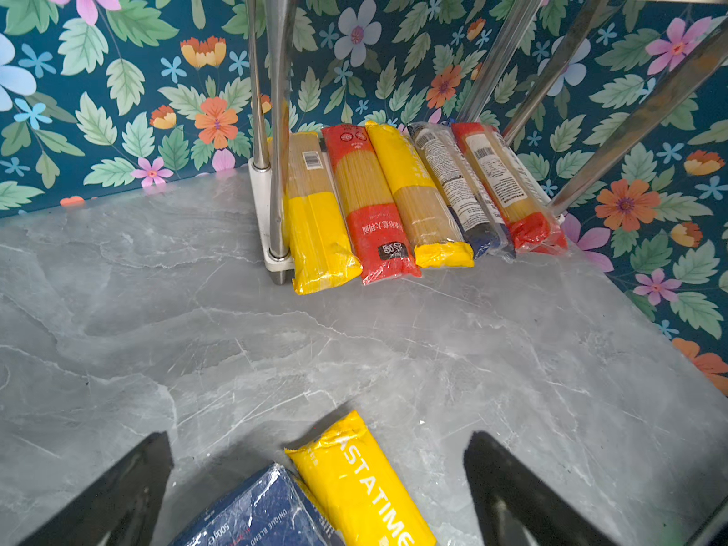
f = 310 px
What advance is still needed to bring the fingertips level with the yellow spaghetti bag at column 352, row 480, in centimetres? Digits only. 12.8
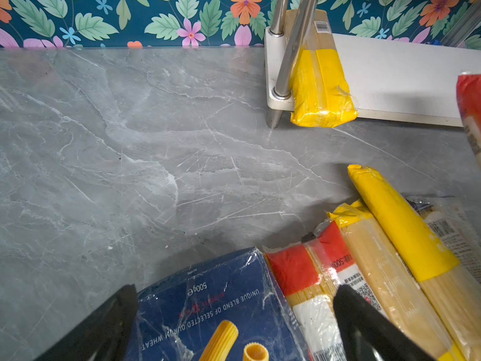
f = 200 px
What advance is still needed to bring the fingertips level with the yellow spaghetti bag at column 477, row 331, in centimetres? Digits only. 5.3
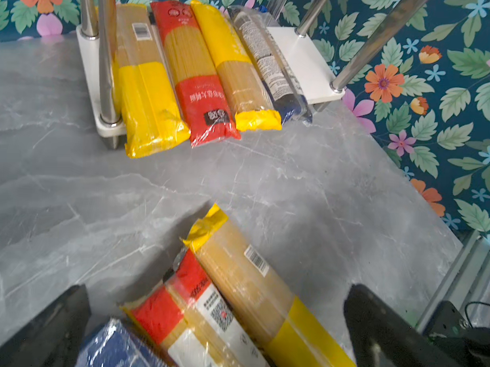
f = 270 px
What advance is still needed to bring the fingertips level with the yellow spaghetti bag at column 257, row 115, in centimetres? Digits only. 32.9
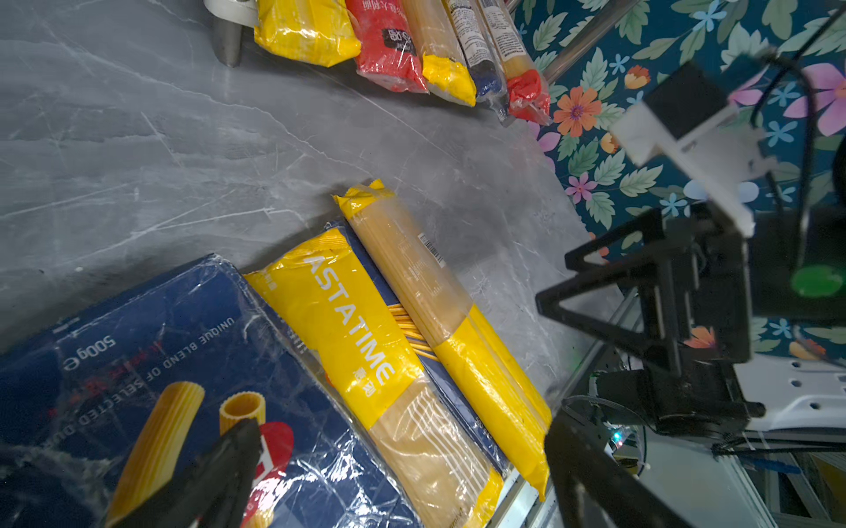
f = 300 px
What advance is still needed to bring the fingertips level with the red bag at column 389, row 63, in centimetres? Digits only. 27.5
